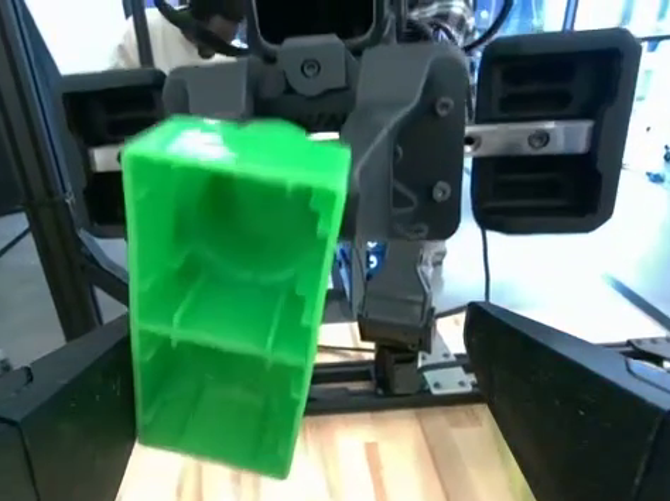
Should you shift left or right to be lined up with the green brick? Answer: Left.
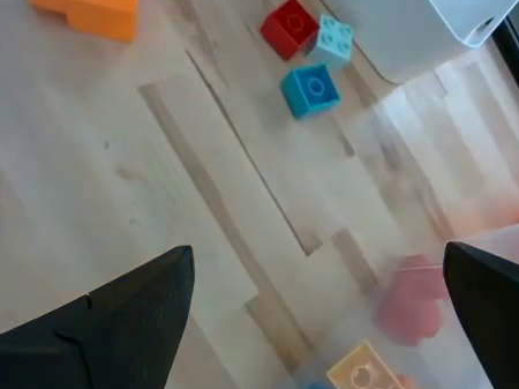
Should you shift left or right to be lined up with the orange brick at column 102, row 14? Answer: Left.
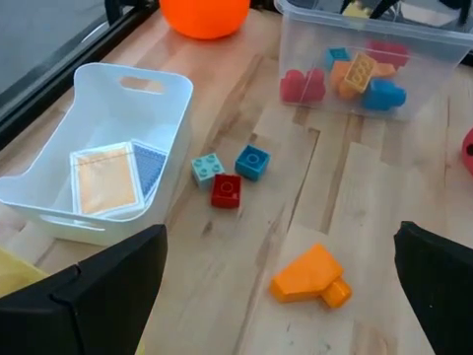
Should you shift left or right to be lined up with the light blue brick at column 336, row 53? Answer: Right.
